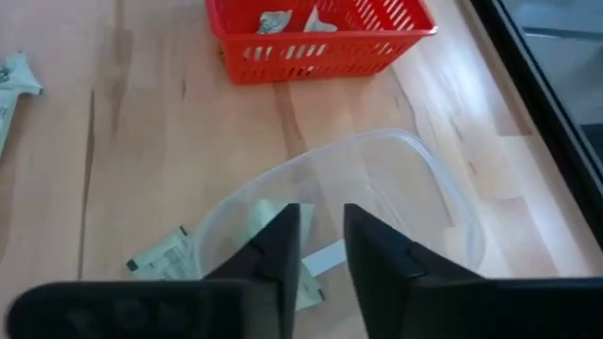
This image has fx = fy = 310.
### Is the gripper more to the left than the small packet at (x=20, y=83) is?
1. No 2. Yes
1

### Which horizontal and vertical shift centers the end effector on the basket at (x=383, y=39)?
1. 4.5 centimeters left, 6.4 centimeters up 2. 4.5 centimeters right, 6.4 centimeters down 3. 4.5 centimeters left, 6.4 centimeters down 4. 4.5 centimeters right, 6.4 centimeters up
4

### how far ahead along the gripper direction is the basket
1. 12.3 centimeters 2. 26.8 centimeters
1

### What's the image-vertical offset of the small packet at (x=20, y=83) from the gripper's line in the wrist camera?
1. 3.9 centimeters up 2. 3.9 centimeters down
1

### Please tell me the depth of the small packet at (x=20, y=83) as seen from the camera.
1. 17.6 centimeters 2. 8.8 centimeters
1

